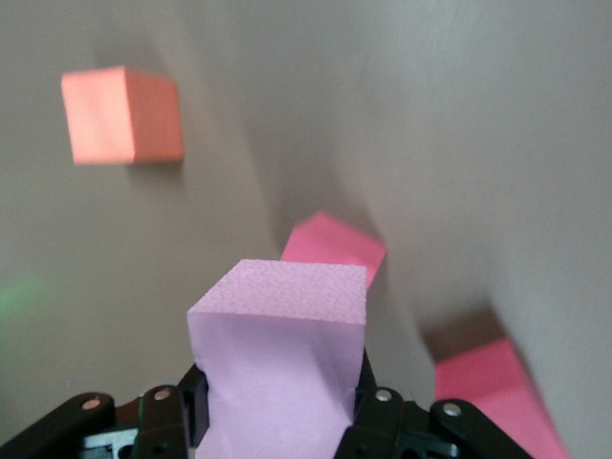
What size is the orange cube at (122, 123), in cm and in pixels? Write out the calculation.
Physical size ≈ 6.6 cm
Edge pixels: (117, 67), (127, 162)
Apparent size = √((127 - 117)² + (162 - 67)²) = 96 px
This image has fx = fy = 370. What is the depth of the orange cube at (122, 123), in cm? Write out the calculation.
Depth = focal length × physical size / apparent size = 370 × 6.6 / 96 = 25.4 cm
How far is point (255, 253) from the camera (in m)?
0.323
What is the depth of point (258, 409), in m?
0.127
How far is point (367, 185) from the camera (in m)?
0.279
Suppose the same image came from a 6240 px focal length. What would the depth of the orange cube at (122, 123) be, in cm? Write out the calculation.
Depth = focal length × physical size / apparent size = 6240 × 6.6 / 96 = 429.0 cm
